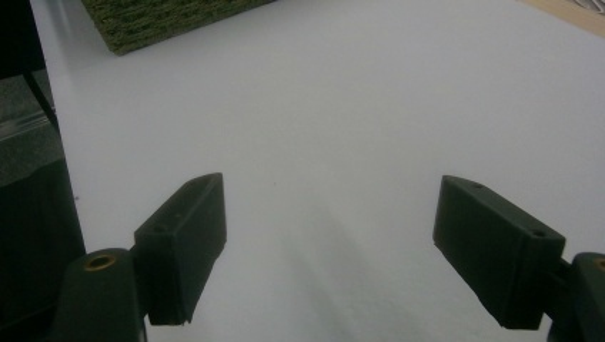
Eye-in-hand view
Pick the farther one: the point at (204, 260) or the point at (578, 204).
point at (578, 204)
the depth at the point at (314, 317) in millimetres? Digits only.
173
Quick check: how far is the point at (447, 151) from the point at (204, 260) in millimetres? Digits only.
212
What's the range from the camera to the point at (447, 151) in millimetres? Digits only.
239
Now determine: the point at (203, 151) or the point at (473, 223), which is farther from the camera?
point at (203, 151)
